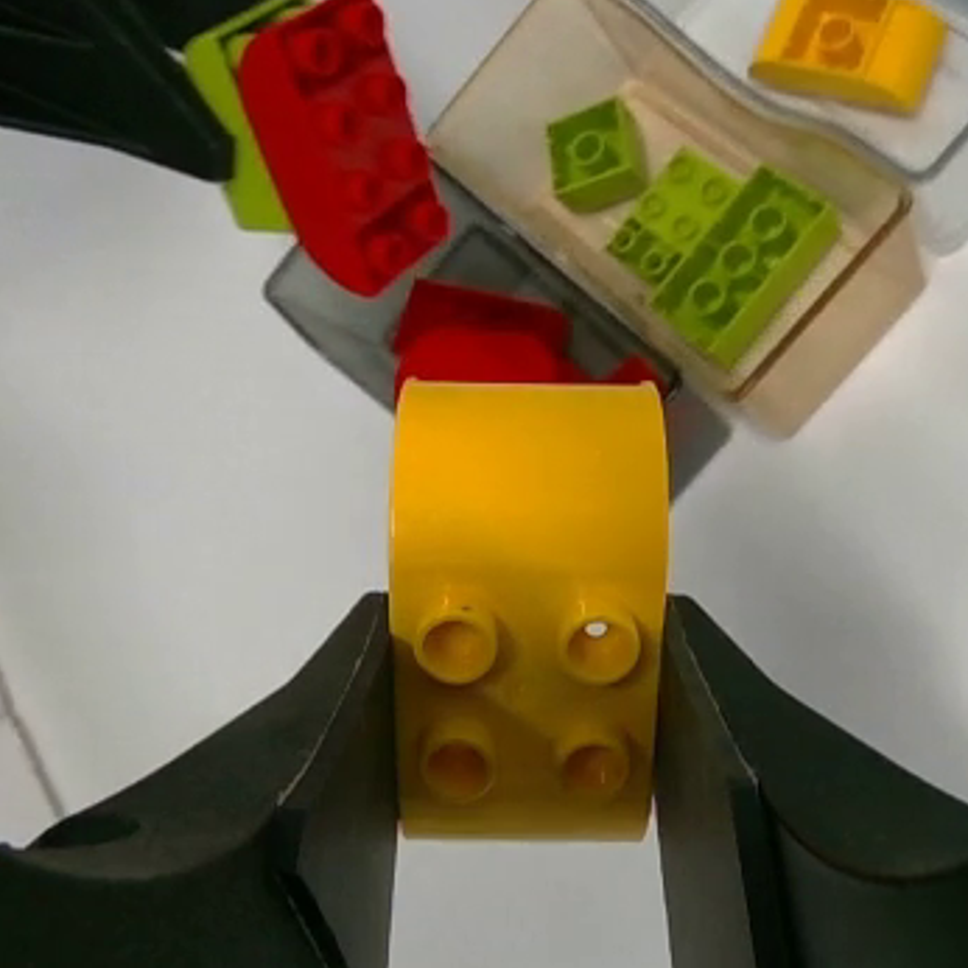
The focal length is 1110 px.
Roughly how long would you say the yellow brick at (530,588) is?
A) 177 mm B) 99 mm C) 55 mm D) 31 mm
C
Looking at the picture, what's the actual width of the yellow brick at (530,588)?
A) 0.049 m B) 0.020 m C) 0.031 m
C
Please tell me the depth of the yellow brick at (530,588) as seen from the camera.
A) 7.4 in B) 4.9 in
B
